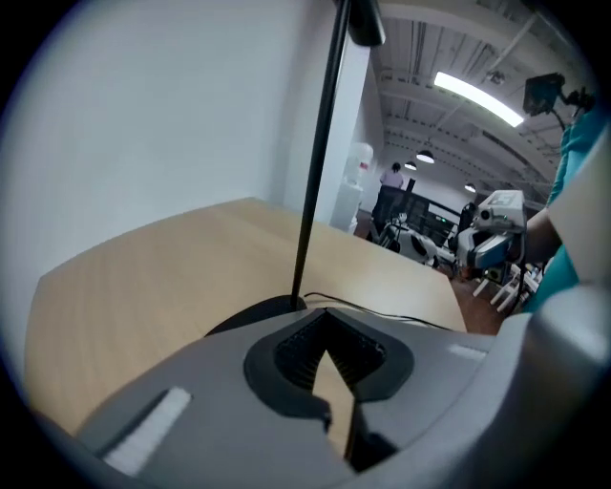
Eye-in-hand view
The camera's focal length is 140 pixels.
> Depth order question: does pixel (343, 192) come after pixel (419, 240) going away from the camera? Return a boolean.
True
> Depth estimate for pixel (348, 194), please. Use metres.
2.03 m
> From where this photo was taken, how far away is pixel (376, 230)? Use metres.
1.36 m
> What's the straight distance from pixel (376, 230) over to pixel (343, 192)? Use metres.
0.93 m
> what depth is pixel (399, 210) at
Use metres.
1.43 m
